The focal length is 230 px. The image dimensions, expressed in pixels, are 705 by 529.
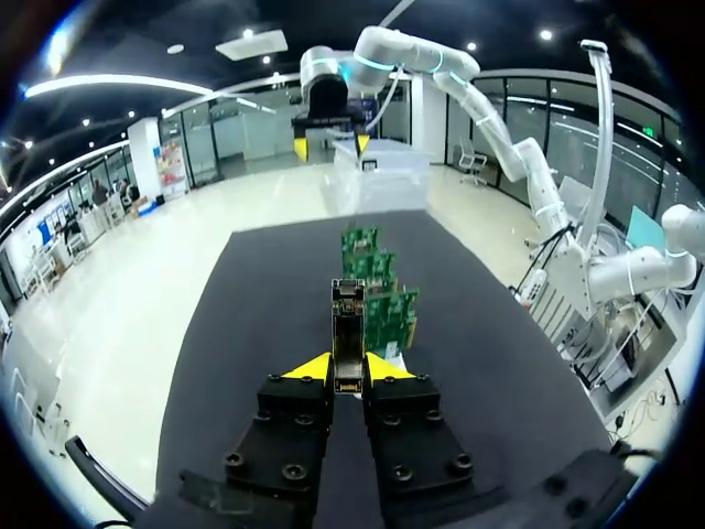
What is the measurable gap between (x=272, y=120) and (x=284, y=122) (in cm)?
30.3

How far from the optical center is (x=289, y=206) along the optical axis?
10.356 ft

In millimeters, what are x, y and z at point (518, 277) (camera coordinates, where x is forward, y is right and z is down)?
(1780, 1527, 83)

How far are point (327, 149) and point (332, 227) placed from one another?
4.880 metres

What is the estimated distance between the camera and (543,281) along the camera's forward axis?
57.1 centimetres

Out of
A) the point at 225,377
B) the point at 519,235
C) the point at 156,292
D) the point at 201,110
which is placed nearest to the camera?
the point at 225,377

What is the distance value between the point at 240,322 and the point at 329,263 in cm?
24.9

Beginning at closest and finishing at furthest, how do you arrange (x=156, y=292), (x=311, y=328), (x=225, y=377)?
(x=225, y=377) → (x=311, y=328) → (x=156, y=292)

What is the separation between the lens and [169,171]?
3.947 metres

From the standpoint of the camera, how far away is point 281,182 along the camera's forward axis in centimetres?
426.7

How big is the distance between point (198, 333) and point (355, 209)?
2330 millimetres

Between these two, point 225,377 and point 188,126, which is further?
point 188,126

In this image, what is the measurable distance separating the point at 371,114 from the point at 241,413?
5320 mm

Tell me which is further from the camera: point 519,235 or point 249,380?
point 519,235

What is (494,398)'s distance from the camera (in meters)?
0.252

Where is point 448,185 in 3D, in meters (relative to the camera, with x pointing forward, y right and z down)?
(4.138, 1.864, -1.641)

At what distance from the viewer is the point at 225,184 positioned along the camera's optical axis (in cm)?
470.8

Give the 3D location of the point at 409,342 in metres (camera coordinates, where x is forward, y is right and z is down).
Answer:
(0.280, 0.069, 0.094)

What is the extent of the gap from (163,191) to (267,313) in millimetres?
6207

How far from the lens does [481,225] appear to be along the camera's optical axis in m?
2.664

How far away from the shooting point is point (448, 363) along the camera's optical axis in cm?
31.7

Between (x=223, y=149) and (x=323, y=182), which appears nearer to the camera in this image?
(x=323, y=182)

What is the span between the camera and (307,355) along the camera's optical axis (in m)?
0.341
